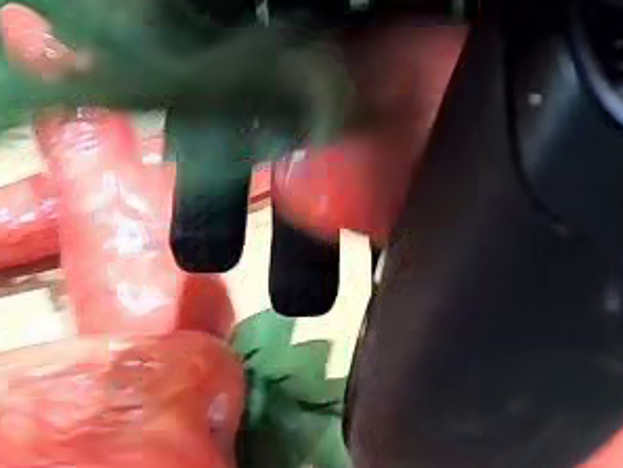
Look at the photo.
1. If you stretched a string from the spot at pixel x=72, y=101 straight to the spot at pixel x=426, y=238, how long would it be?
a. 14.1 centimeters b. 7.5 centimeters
b
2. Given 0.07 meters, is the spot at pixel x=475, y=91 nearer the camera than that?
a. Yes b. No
a
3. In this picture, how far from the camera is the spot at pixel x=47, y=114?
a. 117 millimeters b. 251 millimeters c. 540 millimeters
a
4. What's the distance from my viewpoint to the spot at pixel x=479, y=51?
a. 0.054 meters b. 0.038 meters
a
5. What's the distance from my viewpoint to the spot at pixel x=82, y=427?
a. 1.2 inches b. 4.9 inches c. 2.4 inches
b
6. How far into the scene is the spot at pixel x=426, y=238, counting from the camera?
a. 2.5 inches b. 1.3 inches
a
